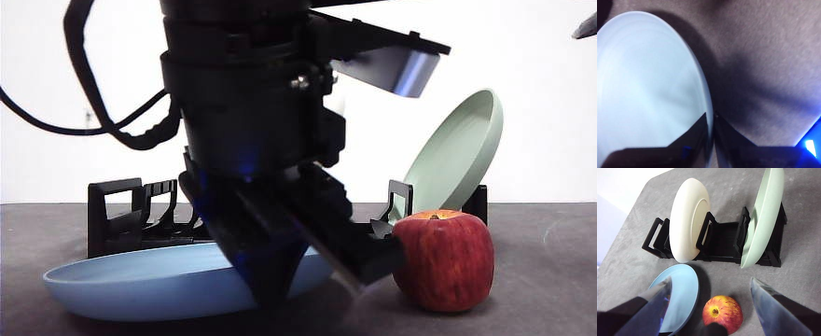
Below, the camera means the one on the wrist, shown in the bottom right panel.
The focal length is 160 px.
Let me know the depth of the apple located at (723, 313).
(A) 0.278 m
(B) 0.150 m
Answer: A
Before grasping the white plate located at (688, 220), what lateral and vertical alignment move is needed?
(A) left: 0.044 m, then up: 0.017 m
(B) right: 0.044 m, then up: 0.017 m
Answer: A
On which side, left or right, of the fingers is the rack located at (719, 243)?
(A) right
(B) left
Answer: A
How far in front of the tool tip does the white plate located at (688, 220) sit along the gripper's axis, ignoring sideways offset?
(A) 0.195 m
(B) 0.103 m
Answer: A
For this frame, decide whether the end effector is aligned with the green plate located at (762, 216) to within 0.04 m.
(A) Yes
(B) No
Answer: B
